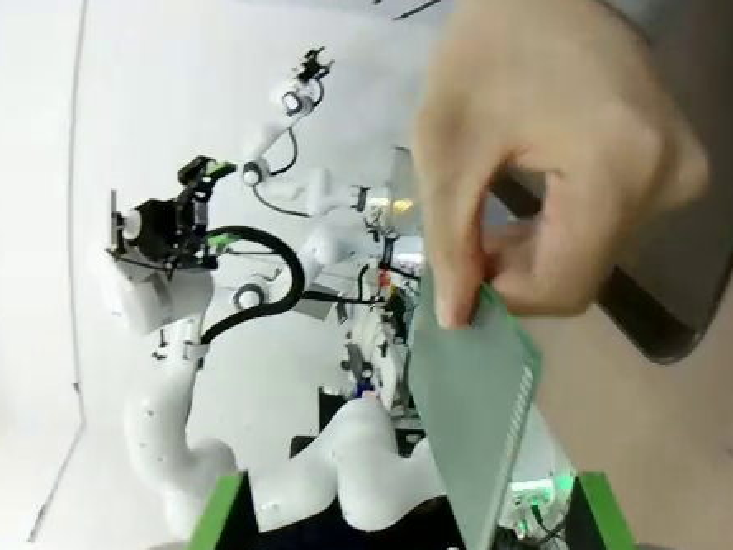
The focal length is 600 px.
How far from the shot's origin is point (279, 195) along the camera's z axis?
278.6cm

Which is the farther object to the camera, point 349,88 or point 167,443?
point 349,88

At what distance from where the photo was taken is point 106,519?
2.810 meters

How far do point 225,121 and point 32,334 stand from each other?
173.2 centimetres

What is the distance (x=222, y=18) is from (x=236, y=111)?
48.6 cm

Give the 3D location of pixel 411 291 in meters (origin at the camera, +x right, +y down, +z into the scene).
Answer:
(0.154, 0.056, 2.010)

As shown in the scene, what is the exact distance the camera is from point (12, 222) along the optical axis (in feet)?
9.553

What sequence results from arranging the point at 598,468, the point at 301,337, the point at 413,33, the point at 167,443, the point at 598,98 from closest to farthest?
the point at 598,98, the point at 598,468, the point at 167,443, the point at 413,33, the point at 301,337

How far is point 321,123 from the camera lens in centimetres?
297.9

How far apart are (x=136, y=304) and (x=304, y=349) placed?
2.662 metres

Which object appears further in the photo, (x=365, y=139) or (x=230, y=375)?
(x=230, y=375)

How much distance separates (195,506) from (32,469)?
9.020 ft

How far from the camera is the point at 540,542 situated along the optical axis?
0.898 meters

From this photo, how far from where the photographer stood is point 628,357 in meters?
0.618

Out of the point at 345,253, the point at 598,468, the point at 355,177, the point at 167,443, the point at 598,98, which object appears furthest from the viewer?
the point at 355,177

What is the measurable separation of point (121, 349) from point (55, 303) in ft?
1.597

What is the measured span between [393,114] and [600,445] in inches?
101.95

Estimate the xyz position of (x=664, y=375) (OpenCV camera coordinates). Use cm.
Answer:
(30.8, 10.1, 55.1)

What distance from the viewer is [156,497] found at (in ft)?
9.995

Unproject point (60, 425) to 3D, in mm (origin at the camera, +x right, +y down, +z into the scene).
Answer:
(-1999, 934, 3393)

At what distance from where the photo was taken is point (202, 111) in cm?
286.9

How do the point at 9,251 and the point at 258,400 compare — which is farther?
the point at 258,400

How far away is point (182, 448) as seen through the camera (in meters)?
0.970
